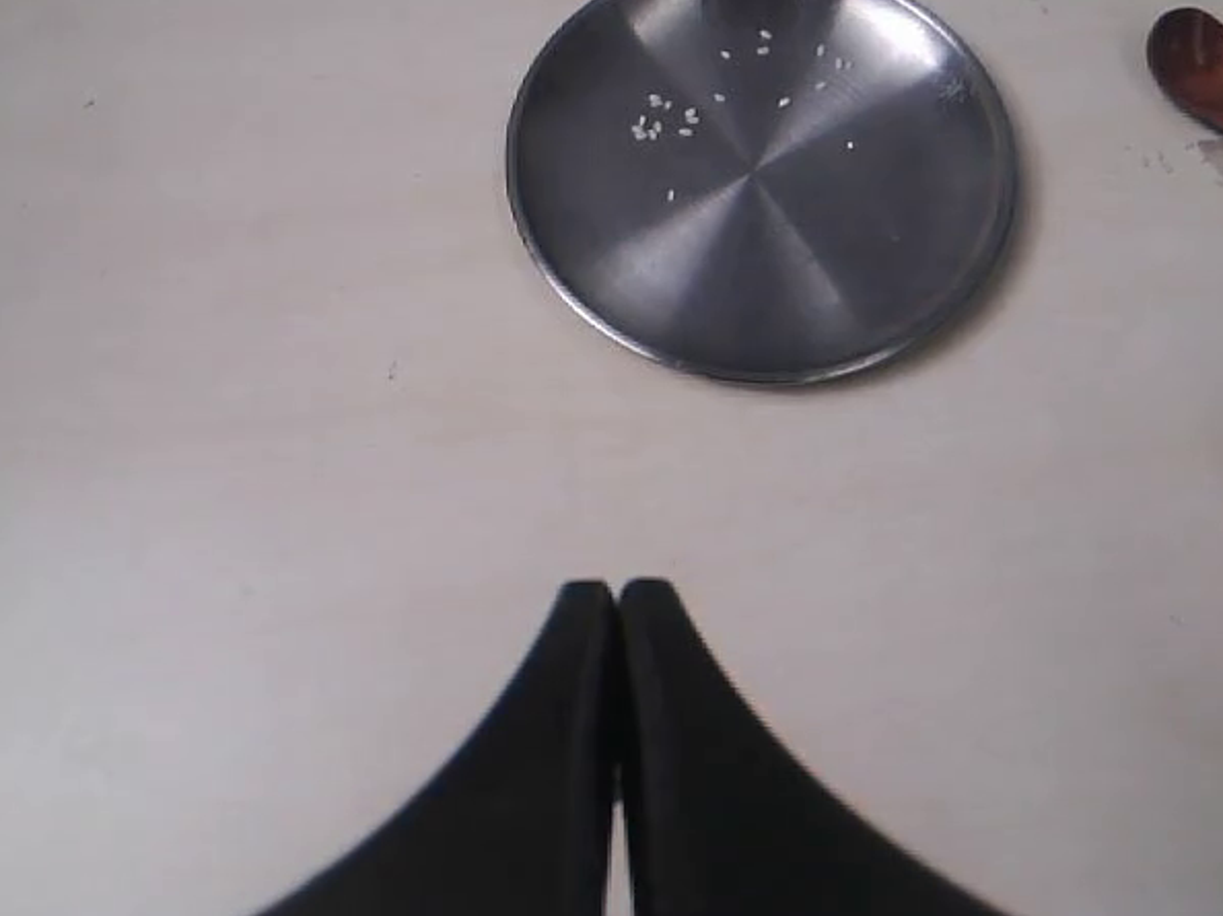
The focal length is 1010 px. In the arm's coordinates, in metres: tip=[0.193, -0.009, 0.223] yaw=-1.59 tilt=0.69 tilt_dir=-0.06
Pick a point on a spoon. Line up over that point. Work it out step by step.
Spoon: at (1199, 64)
Going straight down, the gripper lands at: (581, 708)
Offset right in the image ~ 0.257 m
Offset up in the image ~ 0.260 m
Image right, in the arm's axes = (cos(yaw), sin(yaw)) = (cos(-1.59), sin(-1.59)) = (-0.019, -1.000)
Image up, in the arm's axes = (-sin(yaw), cos(yaw)) = (1.000, -0.019)
Move = offset right * image right + offset up * image up = 0.257 * (-0.019, -1.000) + 0.260 * (1.000, -0.019) = (0.255, -0.262) m
New position = tip + move = (0.193, -0.009) + (0.255, -0.262) = (0.448, -0.271) m
Length of the move = sqrt(0.255**2 + (-0.262)**2) = 0.366 m
Already lined up (within 0.02 m)? 0.366 >= 0.02, so no
